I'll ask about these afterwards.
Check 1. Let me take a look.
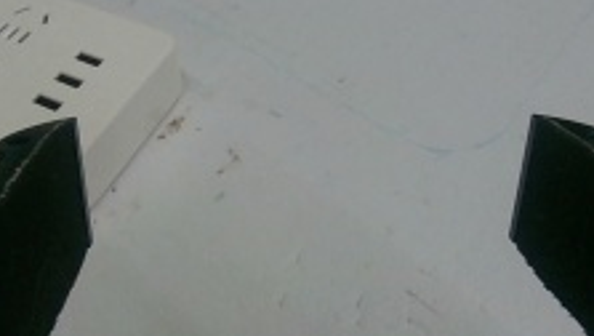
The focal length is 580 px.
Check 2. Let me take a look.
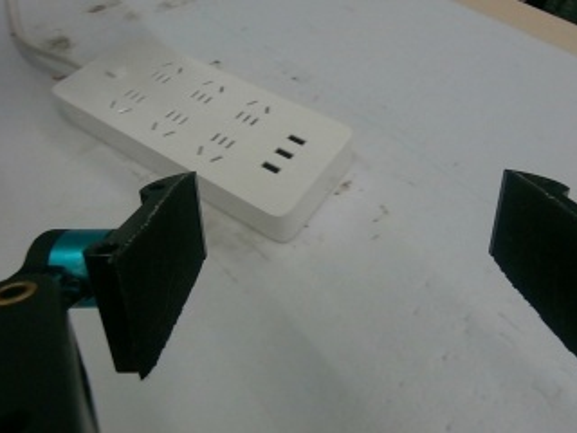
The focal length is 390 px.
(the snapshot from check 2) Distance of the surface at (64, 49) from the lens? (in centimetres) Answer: 38.2
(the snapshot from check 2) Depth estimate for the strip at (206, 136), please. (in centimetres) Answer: 26.4
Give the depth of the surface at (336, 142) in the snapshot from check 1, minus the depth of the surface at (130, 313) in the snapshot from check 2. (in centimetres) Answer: 18.3
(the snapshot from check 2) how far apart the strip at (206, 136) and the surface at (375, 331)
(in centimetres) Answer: 16.3
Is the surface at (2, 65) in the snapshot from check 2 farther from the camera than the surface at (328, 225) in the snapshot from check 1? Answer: Yep.
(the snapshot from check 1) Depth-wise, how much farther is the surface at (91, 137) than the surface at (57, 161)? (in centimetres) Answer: 11.7
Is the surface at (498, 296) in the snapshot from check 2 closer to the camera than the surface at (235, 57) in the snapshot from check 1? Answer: Yep.
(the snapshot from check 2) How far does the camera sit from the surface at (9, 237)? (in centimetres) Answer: 26.4
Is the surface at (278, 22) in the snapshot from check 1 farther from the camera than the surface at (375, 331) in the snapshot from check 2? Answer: Yep.
